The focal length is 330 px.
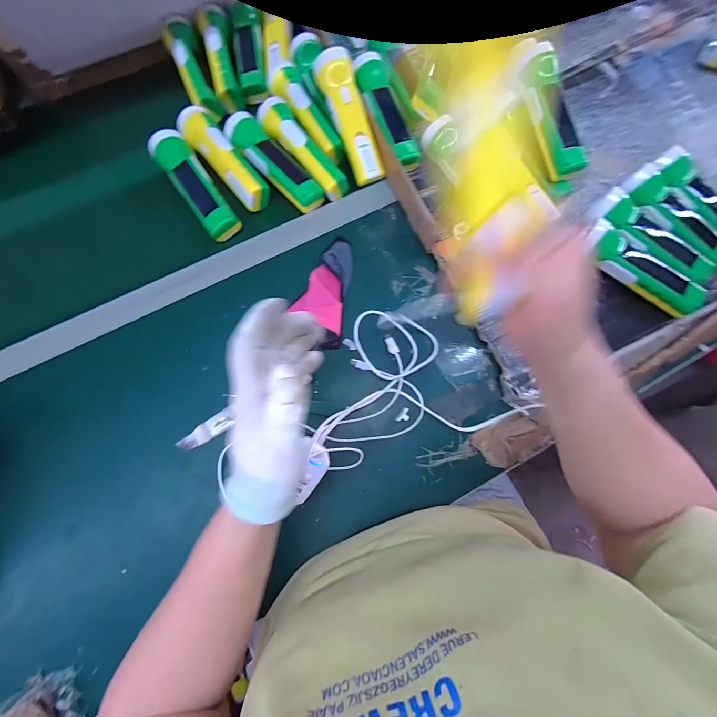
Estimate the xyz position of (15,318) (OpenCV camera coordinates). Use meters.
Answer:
(-0.583, -0.068, 0.553)

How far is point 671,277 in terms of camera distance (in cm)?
42.1

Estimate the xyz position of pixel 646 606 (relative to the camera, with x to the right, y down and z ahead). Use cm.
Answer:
(16.5, 14.2, 18.7)

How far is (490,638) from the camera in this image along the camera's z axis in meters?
0.20

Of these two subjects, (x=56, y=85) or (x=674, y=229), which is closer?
(x=674, y=229)

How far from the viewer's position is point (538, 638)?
19.4 cm

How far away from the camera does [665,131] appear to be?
50.9 centimetres

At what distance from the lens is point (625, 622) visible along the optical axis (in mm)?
182

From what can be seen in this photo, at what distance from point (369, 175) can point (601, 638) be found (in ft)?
1.70

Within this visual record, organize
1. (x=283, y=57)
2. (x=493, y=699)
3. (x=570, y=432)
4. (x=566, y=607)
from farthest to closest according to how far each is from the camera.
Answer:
(x=283, y=57)
(x=570, y=432)
(x=566, y=607)
(x=493, y=699)

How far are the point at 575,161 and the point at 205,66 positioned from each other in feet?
1.86

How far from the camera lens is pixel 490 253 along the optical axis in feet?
0.67

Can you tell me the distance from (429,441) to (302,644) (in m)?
0.24

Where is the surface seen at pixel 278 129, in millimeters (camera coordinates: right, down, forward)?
(-116, -335, 476)

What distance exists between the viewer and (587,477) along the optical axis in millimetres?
294

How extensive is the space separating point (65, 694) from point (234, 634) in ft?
0.87

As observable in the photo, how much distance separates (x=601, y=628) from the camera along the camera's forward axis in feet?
0.61

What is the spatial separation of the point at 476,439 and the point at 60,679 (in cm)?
52.4

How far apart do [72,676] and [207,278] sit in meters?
0.48

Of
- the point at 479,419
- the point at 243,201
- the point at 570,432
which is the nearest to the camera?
the point at 570,432

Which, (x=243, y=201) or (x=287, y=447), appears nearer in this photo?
(x=287, y=447)

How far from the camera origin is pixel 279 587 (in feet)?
1.19

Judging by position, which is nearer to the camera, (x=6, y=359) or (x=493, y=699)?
(x=493, y=699)
